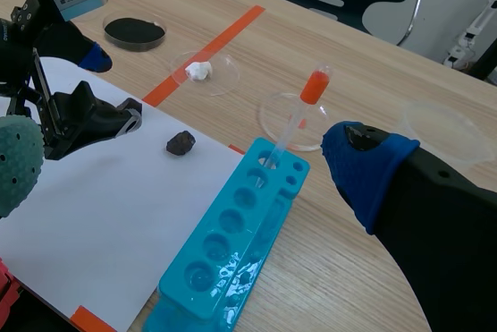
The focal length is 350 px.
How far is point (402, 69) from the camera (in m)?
0.56
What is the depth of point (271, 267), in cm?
30.0
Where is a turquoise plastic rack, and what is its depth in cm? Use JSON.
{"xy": [224, 295], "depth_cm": 21.1}
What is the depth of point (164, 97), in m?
0.42
